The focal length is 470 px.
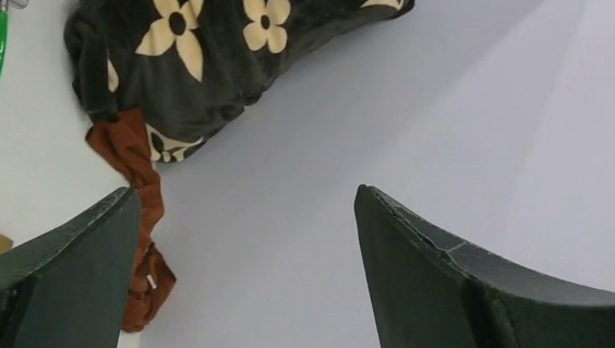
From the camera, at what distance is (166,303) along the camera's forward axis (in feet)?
2.588

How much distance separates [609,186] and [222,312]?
0.625 m

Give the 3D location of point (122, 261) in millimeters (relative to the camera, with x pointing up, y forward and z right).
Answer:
(-24, 124, -50)

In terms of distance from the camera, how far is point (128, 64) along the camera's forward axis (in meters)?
0.667

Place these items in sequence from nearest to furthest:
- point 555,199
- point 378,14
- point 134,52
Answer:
point 134,52 → point 555,199 → point 378,14

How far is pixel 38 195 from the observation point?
21.11 inches

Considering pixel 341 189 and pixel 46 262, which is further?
pixel 341 189

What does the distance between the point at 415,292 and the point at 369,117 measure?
2.603 feet

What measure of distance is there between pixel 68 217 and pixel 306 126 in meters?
0.457

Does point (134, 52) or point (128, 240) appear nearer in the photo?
point (128, 240)

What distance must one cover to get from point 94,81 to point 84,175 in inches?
5.22

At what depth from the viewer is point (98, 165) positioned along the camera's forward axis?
67.4 centimetres

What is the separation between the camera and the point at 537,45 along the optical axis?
2.898 feet

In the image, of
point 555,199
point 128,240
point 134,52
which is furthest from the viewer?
point 555,199

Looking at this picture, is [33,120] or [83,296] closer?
[83,296]

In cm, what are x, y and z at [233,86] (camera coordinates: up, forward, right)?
(14.7, 78.0, -12.6)

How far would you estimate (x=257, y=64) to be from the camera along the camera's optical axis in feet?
2.573

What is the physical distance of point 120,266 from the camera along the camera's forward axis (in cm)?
12.3

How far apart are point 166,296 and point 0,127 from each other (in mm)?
406

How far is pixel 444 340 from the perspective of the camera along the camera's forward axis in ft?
0.287

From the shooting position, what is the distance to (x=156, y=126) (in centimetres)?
76.9

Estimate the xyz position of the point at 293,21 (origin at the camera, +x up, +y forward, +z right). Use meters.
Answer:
(0.254, 0.771, -0.024)
